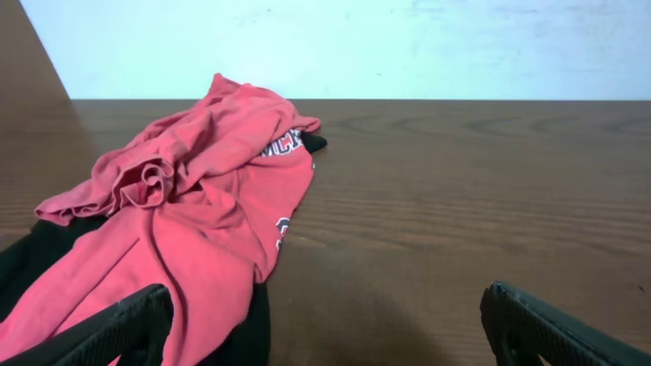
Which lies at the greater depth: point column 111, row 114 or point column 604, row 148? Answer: point column 111, row 114
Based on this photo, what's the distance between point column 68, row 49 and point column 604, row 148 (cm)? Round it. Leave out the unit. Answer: 85
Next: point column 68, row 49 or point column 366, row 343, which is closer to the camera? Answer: point column 366, row 343
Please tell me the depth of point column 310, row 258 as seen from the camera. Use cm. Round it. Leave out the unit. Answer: 30
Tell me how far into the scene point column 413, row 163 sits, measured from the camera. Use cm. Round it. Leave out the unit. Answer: 42
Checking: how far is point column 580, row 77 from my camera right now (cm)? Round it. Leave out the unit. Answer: 54
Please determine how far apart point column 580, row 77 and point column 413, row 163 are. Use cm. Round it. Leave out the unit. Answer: 37
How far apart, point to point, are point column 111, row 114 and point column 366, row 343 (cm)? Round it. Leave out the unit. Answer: 57
